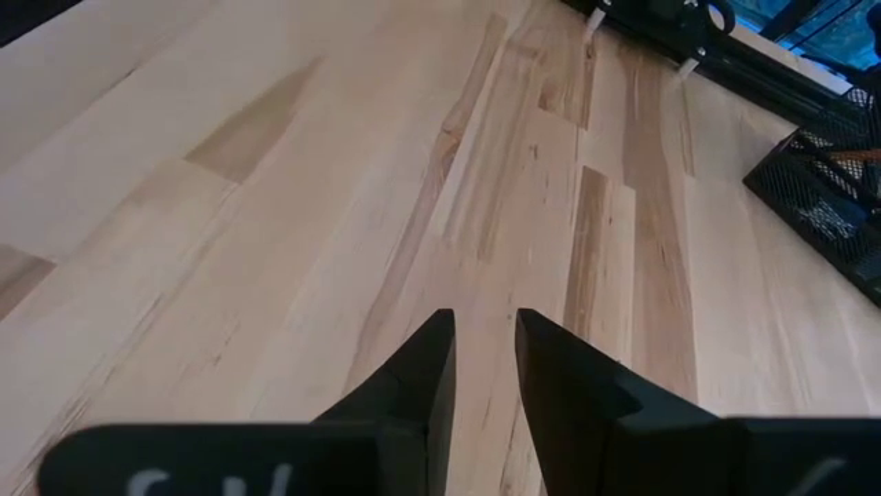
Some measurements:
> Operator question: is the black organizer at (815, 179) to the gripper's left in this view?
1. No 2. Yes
1
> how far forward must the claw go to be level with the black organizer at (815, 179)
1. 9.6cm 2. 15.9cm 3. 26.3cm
3
